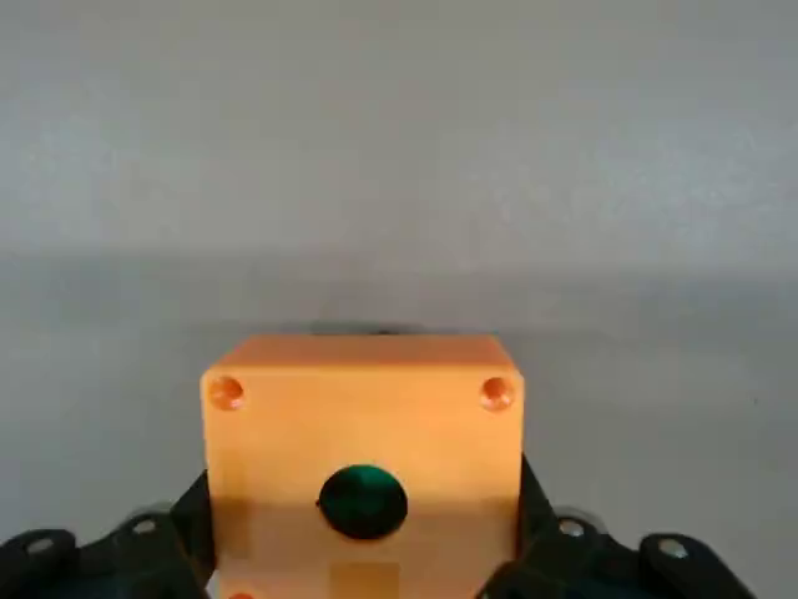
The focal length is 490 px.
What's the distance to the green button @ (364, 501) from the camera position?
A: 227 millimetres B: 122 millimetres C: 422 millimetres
B: 122 millimetres
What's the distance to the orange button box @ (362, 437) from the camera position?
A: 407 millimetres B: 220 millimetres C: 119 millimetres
C: 119 millimetres
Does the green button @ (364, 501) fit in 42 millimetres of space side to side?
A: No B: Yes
B: Yes
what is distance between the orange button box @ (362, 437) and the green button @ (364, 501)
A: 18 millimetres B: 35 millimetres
A: 18 millimetres
